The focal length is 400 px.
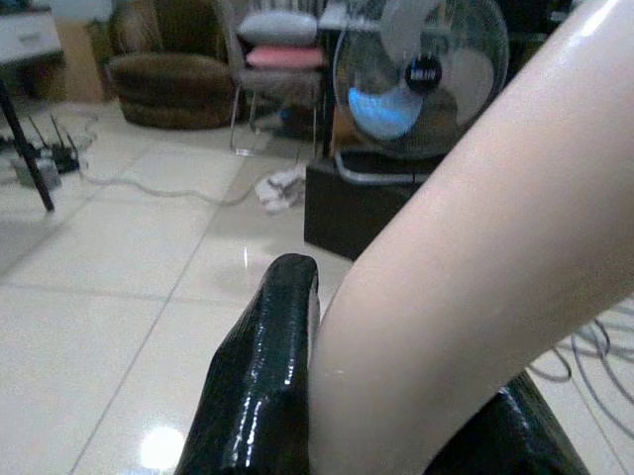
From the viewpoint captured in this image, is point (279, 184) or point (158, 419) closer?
point (158, 419)

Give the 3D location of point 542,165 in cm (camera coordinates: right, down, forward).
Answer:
(3.4, -1.0, 6.0)

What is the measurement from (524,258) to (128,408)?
919 mm

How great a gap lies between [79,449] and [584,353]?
3.607 ft

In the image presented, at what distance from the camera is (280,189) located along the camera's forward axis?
58.16 inches

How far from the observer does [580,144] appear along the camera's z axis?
5.8cm

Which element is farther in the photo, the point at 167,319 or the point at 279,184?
the point at 279,184

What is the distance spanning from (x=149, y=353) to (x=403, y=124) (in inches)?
31.87

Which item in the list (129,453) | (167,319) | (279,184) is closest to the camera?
(129,453)

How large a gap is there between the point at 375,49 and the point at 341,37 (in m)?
0.086

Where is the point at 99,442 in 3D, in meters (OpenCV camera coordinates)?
(-0.409, 0.394, 0.751)

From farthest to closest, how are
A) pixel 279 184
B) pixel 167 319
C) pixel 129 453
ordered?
1. pixel 279 184
2. pixel 167 319
3. pixel 129 453

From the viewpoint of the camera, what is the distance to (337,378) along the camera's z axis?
0.060 m

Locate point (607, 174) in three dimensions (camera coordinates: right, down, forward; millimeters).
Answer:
(41, -8, 56)

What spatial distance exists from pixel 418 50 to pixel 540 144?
97.0cm

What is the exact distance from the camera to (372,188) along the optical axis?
104.1cm

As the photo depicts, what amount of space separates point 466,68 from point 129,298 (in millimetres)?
1011

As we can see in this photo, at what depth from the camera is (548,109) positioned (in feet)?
0.199

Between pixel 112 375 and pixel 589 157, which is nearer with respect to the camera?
pixel 589 157

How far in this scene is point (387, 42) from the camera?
91.6cm

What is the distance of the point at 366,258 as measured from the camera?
0.223 feet

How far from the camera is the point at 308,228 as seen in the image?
48.37 inches

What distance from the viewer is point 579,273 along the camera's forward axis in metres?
0.063
